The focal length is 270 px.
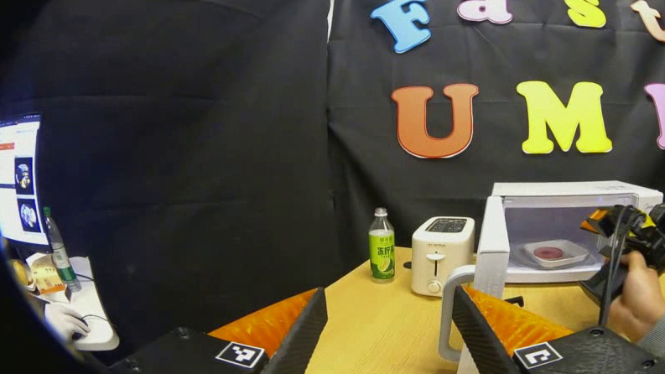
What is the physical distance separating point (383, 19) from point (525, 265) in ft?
3.626

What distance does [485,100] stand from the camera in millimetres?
717

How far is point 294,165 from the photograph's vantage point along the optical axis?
91.1cm

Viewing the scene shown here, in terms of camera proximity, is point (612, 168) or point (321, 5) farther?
point (321, 5)

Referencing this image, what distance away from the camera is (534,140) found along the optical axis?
640mm

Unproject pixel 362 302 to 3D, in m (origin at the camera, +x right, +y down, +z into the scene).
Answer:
(0.050, 0.269, 0.504)

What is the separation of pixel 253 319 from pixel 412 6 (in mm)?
1184

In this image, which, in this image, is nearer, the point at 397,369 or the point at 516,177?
the point at 397,369

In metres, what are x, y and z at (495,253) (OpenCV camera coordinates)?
(0.121, 0.061, 0.172)

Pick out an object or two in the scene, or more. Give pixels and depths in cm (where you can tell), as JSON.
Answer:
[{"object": "worktop", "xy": [376, 371], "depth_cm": 29.8}, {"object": "toaster", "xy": [441, 254], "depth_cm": 46.3}, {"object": "microwave oven", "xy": [573, 232]}, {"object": "bottle", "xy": [381, 257], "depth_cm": 57.0}]

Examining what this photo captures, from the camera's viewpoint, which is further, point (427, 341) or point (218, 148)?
point (218, 148)

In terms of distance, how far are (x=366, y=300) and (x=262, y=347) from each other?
1.546ft

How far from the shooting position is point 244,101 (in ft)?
2.563

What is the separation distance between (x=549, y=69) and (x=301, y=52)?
0.894 metres

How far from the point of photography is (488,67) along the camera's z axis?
69.9 centimetres

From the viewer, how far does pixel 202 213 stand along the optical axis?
721 mm

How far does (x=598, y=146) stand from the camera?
512mm

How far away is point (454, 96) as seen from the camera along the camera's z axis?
0.771 meters
